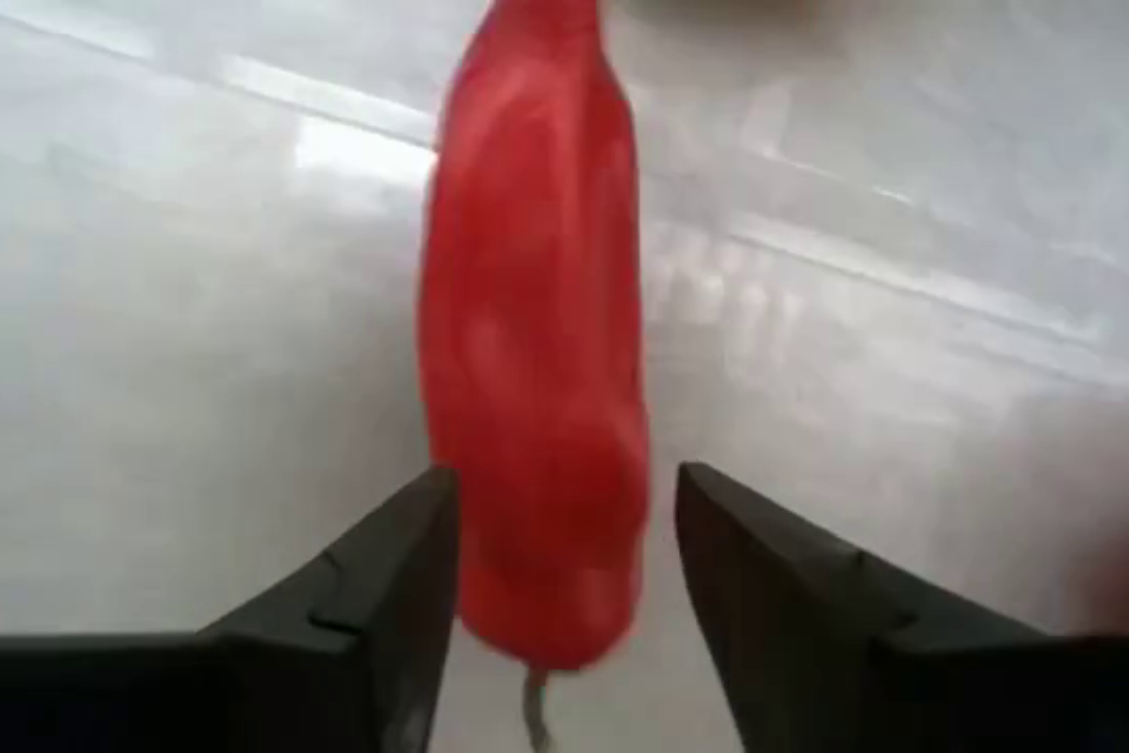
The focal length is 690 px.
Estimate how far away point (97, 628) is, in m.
0.156
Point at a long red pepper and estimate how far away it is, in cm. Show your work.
Pixel: (536, 356)
Endpoints: (422, 380), (643, 371)
Size in pixels = √((643 - 422)² + (380 - 371)²) = 221 px
Real size ≈ 4.0 cm
Distance = focal length × real size / size in pixels = 690 × 4.0 / 221 = 12.5 cm
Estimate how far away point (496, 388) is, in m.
0.118
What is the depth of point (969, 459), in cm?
15.7
